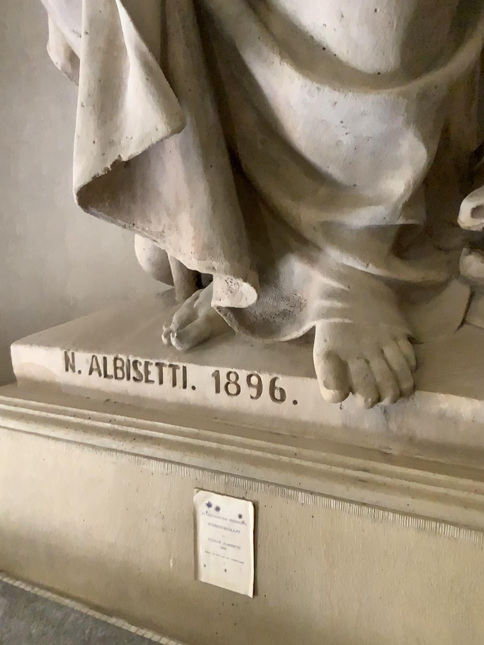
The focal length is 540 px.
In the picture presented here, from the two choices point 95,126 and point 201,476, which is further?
point 201,476

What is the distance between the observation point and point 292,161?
1.11 m

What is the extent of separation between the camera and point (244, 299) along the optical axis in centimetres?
112

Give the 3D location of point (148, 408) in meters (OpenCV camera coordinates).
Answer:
(-0.23, 0.21, 1.29)

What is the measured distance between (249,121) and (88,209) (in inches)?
14.9

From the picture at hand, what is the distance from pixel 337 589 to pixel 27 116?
6.74 feet

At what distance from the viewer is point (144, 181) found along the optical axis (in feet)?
3.66

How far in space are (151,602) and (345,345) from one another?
765 mm

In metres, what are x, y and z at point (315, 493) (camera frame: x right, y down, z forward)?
(0.14, 0.33, 1.03)

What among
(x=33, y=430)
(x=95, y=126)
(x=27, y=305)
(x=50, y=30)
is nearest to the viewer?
(x=95, y=126)

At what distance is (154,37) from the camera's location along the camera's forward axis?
0.98 meters

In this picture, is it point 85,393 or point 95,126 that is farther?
point 85,393

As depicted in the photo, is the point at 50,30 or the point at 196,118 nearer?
the point at 196,118

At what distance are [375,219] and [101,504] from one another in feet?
2.97

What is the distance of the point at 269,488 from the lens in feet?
3.54

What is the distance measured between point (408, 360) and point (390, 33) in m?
0.58

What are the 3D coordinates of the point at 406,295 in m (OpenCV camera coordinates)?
(0.36, -0.06, 1.19)

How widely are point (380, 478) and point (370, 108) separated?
65cm

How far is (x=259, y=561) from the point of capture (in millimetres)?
1110

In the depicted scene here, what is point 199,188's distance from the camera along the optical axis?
1.00 meters

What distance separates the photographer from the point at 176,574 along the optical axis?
1.21 m

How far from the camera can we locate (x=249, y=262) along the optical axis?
3.56ft

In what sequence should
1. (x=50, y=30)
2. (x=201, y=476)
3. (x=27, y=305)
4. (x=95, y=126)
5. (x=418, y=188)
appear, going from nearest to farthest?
(x=95, y=126)
(x=418, y=188)
(x=201, y=476)
(x=50, y=30)
(x=27, y=305)
